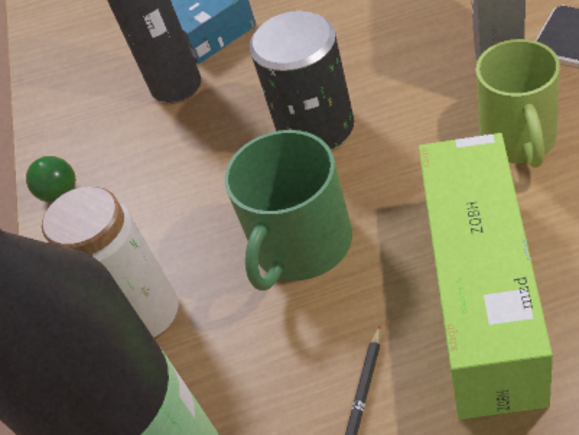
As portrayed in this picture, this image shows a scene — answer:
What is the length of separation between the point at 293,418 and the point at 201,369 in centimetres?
9.0

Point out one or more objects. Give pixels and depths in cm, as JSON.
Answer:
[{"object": "mug", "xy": [285, 184], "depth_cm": 74.9}, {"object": "box", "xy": [485, 279], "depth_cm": 58.6}, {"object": "ball", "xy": [49, 178], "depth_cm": 80.3}, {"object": "can", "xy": [152, 29], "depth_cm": 81.8}]

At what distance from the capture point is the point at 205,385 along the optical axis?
0.673m

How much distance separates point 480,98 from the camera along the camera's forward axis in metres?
0.722

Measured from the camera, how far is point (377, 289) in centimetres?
69.3

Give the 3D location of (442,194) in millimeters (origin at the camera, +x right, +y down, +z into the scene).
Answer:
(115, -18, 643)

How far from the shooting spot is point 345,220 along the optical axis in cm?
70.8

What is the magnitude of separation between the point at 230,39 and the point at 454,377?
1.644 ft

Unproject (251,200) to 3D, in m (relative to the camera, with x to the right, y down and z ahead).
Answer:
(-0.031, -0.014, 0.735)

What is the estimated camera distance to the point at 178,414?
0.508 m

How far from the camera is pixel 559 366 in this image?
2.013 feet

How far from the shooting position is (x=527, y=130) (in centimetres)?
71.4

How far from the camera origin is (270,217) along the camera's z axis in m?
0.655

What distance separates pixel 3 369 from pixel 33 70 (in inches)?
24.29
